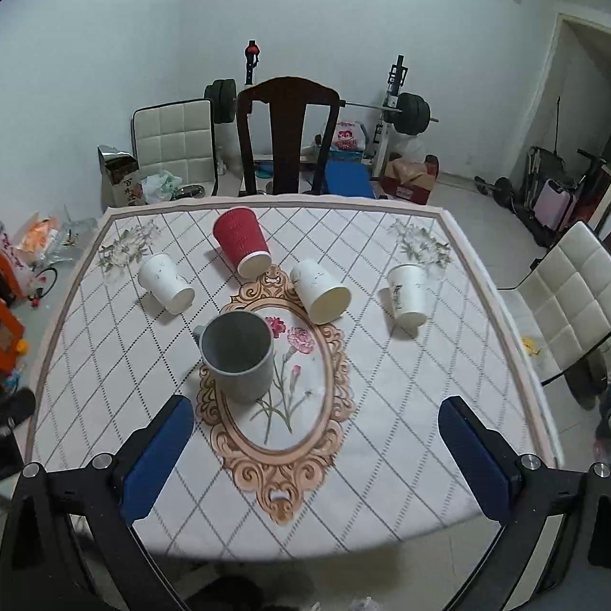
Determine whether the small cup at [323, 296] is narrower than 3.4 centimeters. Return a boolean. false
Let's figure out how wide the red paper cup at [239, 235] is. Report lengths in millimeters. 72 millimeters
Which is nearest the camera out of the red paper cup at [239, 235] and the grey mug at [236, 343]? the grey mug
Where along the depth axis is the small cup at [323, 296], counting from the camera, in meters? 0.420 meters
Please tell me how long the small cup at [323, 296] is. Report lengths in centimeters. 10.5 centimeters
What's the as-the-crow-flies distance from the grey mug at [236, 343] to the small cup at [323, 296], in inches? 5.5 inches
